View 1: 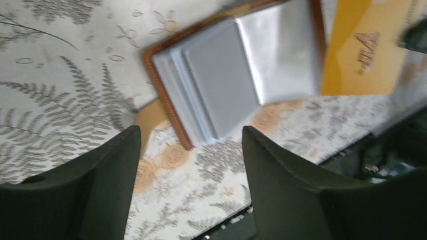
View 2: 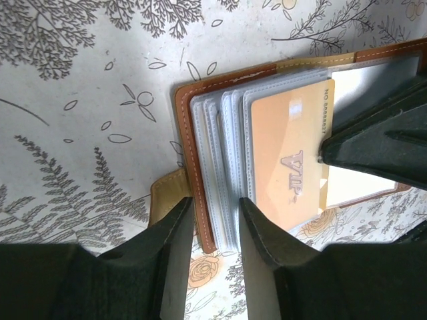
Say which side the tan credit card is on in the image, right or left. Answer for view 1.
right
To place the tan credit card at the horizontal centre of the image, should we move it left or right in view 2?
left
